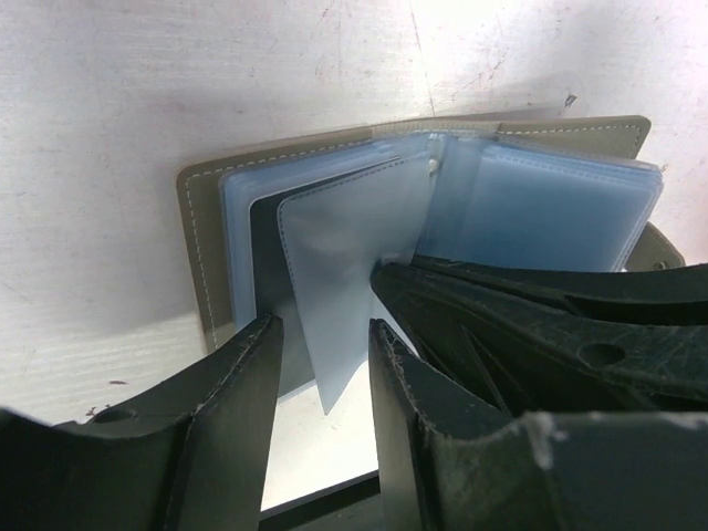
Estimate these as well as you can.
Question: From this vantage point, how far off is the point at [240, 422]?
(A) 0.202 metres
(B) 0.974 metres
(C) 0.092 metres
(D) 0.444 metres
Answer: C

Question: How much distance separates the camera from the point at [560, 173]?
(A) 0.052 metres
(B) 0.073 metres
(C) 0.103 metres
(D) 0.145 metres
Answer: D

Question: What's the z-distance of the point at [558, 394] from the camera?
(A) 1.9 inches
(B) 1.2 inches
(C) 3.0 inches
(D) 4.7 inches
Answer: D

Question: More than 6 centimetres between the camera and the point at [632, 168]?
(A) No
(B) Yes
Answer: B

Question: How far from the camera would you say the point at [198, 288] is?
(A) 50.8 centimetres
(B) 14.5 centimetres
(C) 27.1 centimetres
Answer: B

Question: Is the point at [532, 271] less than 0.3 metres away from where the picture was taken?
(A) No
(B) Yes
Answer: B

